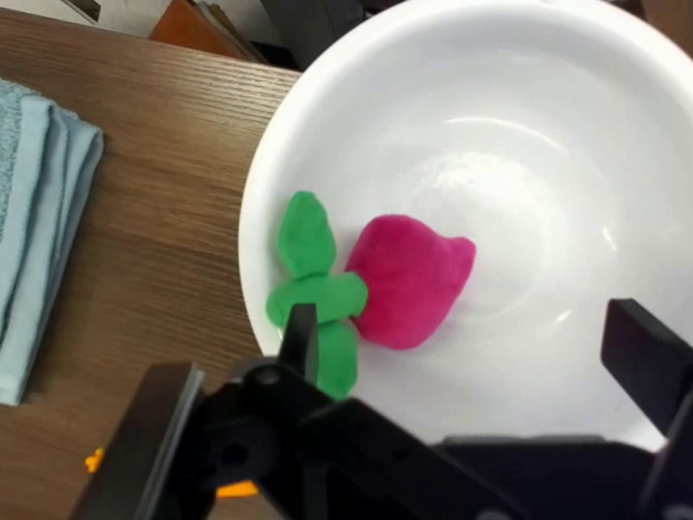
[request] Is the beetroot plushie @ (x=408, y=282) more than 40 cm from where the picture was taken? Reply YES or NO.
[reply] NO
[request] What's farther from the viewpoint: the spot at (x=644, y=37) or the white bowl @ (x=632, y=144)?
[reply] white bowl @ (x=632, y=144)
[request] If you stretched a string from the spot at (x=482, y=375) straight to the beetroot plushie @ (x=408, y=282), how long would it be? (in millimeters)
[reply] 72
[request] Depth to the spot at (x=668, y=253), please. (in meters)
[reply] 0.238
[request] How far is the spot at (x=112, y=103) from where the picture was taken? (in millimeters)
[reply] 311
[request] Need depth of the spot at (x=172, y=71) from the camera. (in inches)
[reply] 12.1
